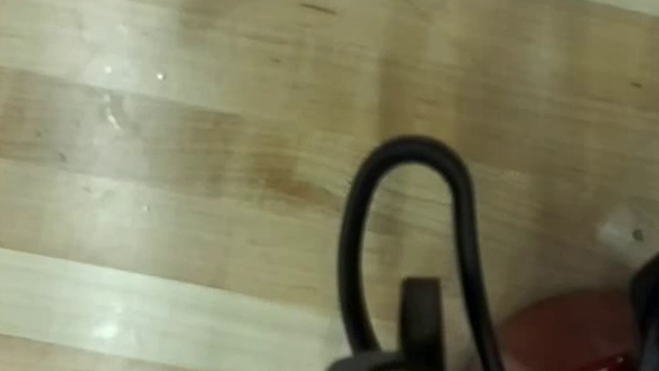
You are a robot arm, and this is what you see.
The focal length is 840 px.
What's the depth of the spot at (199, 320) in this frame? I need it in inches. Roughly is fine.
10
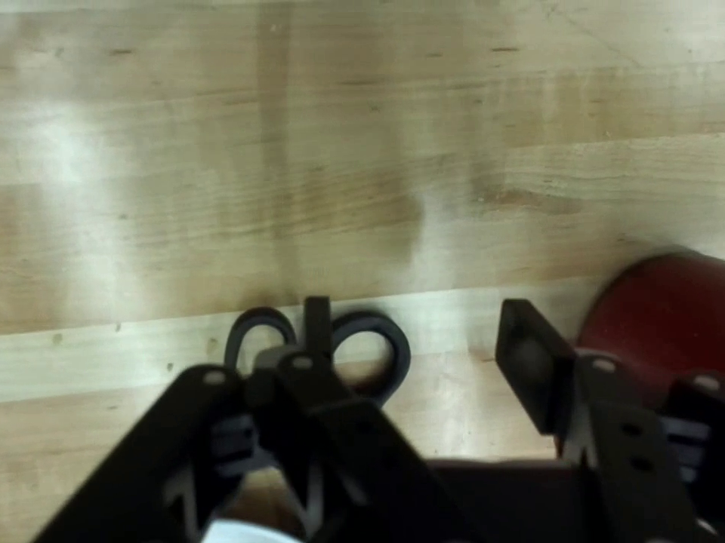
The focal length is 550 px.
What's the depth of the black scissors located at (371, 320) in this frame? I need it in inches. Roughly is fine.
8
